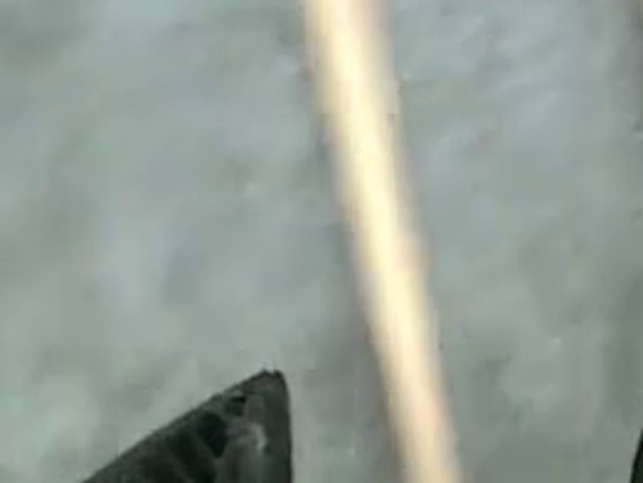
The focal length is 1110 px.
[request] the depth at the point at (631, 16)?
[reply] It's roughly 14.0 cm from the lens.
